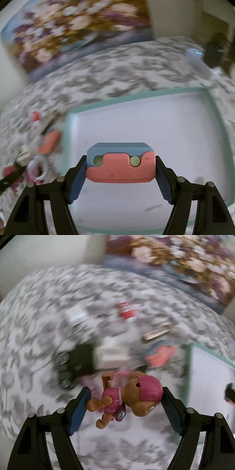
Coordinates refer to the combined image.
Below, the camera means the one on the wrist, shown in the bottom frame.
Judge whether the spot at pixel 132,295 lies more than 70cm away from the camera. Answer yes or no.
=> No.
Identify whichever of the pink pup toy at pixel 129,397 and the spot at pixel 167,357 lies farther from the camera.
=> The spot at pixel 167,357.
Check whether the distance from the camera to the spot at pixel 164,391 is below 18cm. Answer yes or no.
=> Yes.
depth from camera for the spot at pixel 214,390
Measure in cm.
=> 19.9cm.
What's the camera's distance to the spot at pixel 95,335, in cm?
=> 23.2cm.
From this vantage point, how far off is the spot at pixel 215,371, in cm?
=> 22.3cm.
